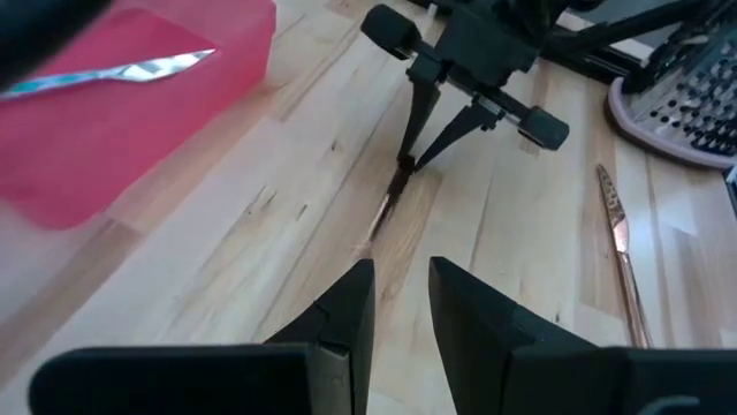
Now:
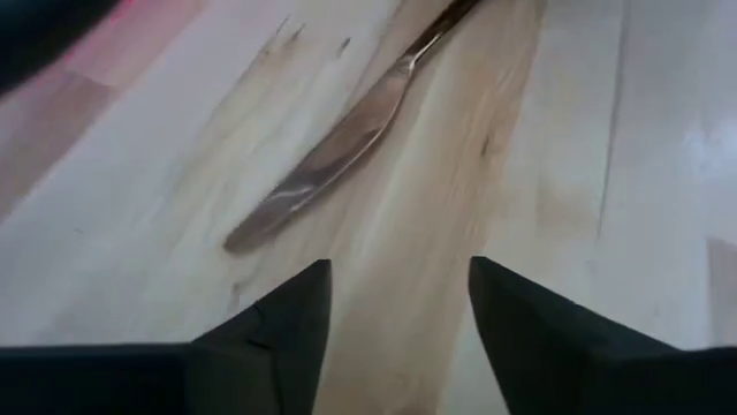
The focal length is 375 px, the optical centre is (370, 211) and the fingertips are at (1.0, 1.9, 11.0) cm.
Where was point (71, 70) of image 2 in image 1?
[111, 216]
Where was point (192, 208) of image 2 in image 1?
[191, 329]
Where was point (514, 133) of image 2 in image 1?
[404, 284]
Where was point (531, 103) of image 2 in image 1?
[417, 263]
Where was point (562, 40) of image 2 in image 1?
[444, 217]
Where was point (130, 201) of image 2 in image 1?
[148, 322]
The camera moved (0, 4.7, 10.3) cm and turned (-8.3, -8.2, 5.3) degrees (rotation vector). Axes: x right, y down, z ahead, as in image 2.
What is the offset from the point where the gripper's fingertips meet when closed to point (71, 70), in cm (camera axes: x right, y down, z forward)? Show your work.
Same point in image 1: (111, 216)
Lens distortion: small
Corrected for the turn = (111, 216) rotated by (8.3, 8.2, -5.3) degrees = (182, 183)
Disparity in y = 183 - 70 = 113 px
Pixels from centre = 183 - 211 = -28 px
Depth = (focal length × move down - pixels from centre × move ahead) / disparity = (375 × 4.7 - (-28) × 10.3) / 113 = (1762.5 - (-288.4)) / 113 = 2050.9 / 113 = 18.1 cm
Right of the camera ≈ -14.7 cm
Down from the camera ≈ -6.9 cm
From the fingertips = (right, down, depth) - fingertips = (-14.7, -6.9, 18.1) - (1.0, 1.9, 11.0) = (-15.7, -8.8, 7.1) cm
Between the fingers? no
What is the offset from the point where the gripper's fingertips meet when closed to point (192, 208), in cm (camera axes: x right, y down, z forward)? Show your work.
Same point in image 1: (191, 329)
Lens distortion: small
Corrected for the turn = (191, 329) rotated by (8.3, 8.2, -5.3) degrees = (266, 279)
Disparity in x = 266 - 192 = 74 px
Pixels from centre = 266 - 370 = -104 px
Depth = (focal length × move right - pixels from centre × move ahead) / disparity = (375 × 0 - (-104) × 10.3) / 74 = (0 - (-1071.2)) / 74 = 1071.2 / 74 = 14.5 cm
Right of the camera = (x - centre x) × depth / focal length = (192 - 370) × 14.5 / 375 = -6.9 cm
Down from the camera = (y - centre y) × depth / focal length = (208 - 211) × 14.5 / 375 = -0.1 cm
From the fingertips = (right, down, depth) - fingertips = (-6.9, -0.1, 14.5) - (1.0, 1.9, 11.0) = (-7.9, -2.0, 3.5) cm
Between the fingers? no
